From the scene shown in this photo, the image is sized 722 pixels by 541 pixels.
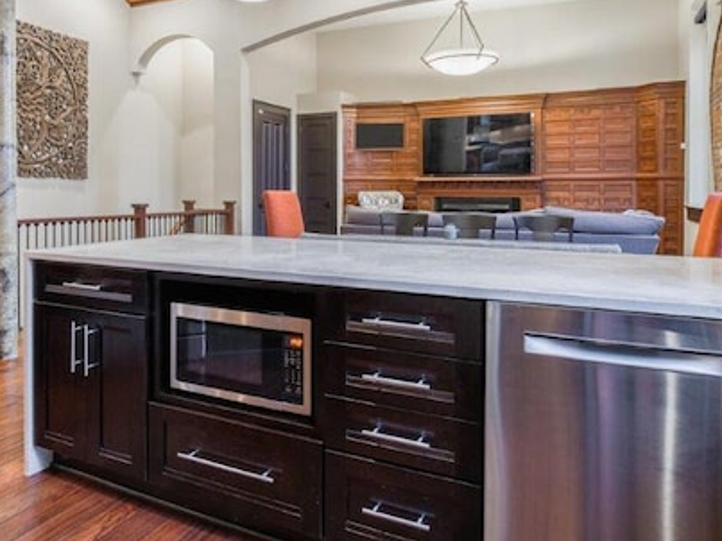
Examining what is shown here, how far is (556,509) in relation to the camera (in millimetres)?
1559

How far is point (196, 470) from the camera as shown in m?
1.97

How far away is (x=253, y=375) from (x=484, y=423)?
2.46 ft

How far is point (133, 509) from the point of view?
2098mm

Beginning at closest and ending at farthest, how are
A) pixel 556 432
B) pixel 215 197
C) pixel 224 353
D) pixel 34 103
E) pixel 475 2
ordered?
pixel 556 432 → pixel 224 353 → pixel 34 103 → pixel 215 197 → pixel 475 2

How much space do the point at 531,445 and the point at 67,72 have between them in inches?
259

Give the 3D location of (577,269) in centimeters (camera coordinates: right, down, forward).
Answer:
(66, -1, 188)

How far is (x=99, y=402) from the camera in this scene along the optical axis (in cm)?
210

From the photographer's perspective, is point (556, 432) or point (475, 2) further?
point (475, 2)

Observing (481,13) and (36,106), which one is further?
(481,13)

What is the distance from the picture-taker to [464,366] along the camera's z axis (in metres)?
1.60

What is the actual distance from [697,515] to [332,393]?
3.00 feet

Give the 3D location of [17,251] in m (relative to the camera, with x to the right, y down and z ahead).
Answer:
(-2.51, -0.13, 3.87)

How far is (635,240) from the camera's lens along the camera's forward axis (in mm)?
5418

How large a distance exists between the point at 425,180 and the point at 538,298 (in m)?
8.29

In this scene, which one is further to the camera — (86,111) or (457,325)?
(86,111)

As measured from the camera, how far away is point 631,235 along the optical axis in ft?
17.7

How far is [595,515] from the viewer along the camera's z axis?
153 cm

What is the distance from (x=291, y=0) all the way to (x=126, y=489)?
5.65 metres

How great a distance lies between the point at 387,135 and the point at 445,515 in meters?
8.62

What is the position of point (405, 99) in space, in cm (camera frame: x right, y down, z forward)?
(77, -304, 994)

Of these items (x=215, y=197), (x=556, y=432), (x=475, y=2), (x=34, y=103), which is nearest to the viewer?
(x=556, y=432)

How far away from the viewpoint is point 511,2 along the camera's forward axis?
8855 mm
